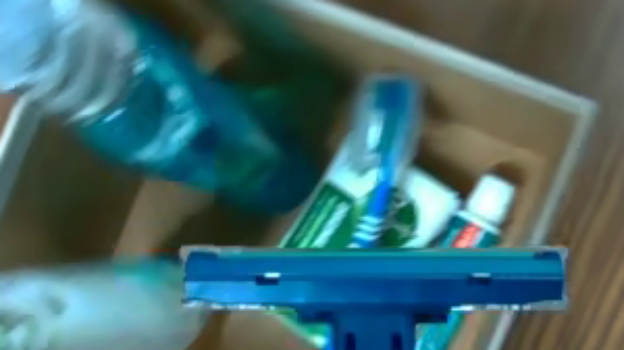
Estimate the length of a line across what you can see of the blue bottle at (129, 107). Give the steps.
Real size ≈ 4.0 cm
Edge pixels: (102, 155), (170, 36)
Size in pixels = √((170 − 102)² + (155 − 36)²) = 137 px
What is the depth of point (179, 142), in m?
0.196
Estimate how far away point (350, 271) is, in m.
0.084
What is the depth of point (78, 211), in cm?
28.9
